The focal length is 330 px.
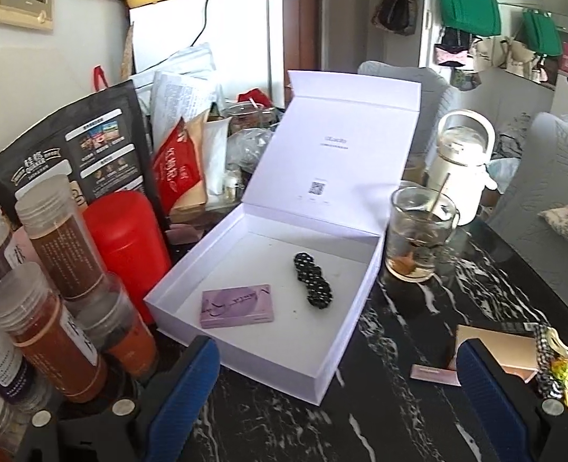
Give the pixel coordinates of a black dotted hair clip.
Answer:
(312, 280)

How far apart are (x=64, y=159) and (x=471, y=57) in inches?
87.10

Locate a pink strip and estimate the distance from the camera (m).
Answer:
[433,375], 0.291 m

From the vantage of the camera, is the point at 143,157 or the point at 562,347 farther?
the point at 143,157

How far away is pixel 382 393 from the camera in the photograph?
0.965ft

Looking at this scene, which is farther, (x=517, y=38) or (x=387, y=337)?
(x=517, y=38)

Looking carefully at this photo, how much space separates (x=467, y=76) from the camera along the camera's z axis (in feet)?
5.825

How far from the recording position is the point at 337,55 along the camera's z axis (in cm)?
326.3

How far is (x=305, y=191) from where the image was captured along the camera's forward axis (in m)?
0.469

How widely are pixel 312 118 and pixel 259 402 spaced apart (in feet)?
1.418

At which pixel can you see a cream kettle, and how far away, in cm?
(460,161), 44.2 cm

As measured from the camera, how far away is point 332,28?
315.0 centimetres

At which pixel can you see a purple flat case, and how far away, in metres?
(237, 305), 0.386 metres

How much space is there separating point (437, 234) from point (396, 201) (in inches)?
2.90

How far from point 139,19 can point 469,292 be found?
3.785ft

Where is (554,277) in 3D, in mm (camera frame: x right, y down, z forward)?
(530, 86, 472)

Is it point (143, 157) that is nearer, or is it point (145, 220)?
point (145, 220)

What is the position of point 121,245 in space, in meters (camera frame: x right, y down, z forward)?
(-0.178, 0.013, 0.320)

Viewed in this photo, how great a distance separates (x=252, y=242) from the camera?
50.6cm

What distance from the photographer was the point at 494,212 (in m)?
0.646

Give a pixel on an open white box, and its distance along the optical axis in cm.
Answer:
[209,313], 37.7 cm

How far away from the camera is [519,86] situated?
1.680 m

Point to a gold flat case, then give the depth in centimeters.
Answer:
(499, 345), 27.4 centimeters
